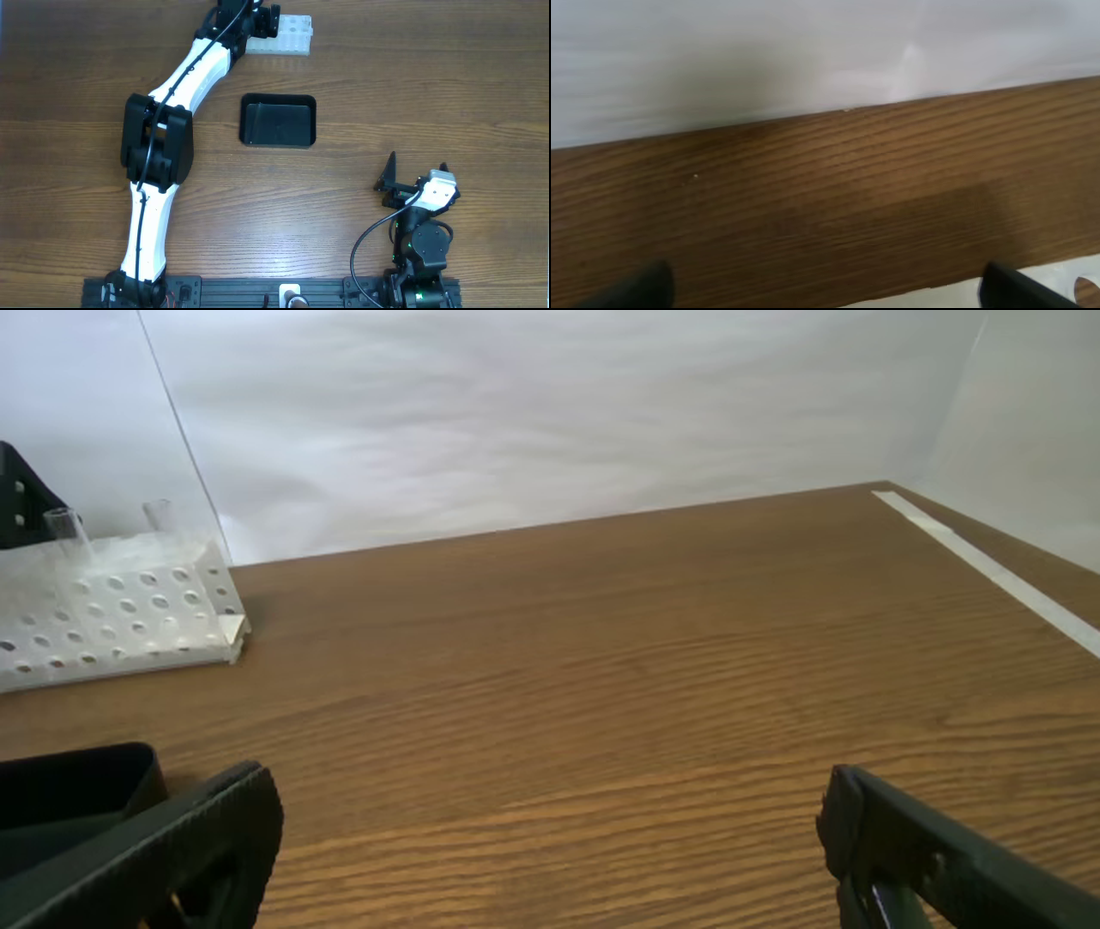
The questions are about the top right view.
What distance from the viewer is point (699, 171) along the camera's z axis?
0.233m

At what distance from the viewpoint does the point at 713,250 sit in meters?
0.208

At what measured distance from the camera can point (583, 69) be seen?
0.605ft

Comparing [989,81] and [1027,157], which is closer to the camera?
[1027,157]

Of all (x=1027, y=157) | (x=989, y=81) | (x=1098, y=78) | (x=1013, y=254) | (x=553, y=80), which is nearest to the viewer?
(x=553, y=80)

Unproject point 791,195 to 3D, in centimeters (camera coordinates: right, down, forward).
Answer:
(-2.3, 2.8, 22.7)

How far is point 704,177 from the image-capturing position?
23.0 cm

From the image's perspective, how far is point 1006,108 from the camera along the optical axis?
0.905 ft

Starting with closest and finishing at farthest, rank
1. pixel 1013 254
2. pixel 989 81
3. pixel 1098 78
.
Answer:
pixel 1013 254
pixel 989 81
pixel 1098 78

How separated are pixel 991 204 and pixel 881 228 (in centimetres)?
8.2

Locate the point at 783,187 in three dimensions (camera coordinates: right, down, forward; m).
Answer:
(-0.029, 0.023, 0.230)

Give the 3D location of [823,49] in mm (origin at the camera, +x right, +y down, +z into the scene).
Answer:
(-1, -65, 207)

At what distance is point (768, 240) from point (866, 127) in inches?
4.39

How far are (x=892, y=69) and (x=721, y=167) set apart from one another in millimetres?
140

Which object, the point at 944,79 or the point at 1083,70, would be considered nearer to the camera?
the point at 944,79

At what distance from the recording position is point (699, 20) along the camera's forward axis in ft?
0.565

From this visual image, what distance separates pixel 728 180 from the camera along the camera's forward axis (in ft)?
0.754

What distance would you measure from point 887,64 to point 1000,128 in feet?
0.360

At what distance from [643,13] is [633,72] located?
0.044 meters

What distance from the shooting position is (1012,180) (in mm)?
243

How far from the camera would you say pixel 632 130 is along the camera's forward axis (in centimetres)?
23.9

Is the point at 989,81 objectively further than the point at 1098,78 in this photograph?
No

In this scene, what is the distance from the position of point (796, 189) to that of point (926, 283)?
10.1 cm
